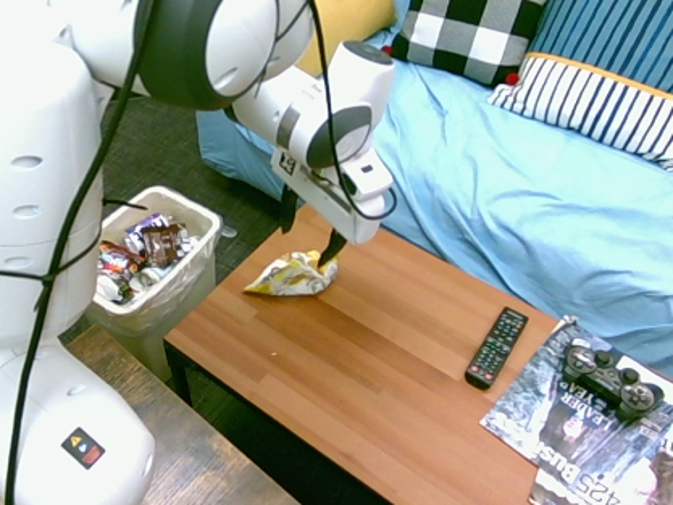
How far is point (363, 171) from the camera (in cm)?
83.9
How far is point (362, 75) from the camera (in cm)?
74.8
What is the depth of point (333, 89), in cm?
73.5
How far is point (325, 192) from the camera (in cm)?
90.2
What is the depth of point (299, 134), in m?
0.731
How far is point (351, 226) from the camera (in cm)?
88.2
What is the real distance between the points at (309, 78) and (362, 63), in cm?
6.5
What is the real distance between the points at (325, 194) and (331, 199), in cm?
1.3
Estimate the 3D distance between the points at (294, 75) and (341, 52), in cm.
6.5
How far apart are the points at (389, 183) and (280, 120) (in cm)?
19.9
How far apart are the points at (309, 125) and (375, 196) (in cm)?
18.2
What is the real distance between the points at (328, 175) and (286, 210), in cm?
16.1
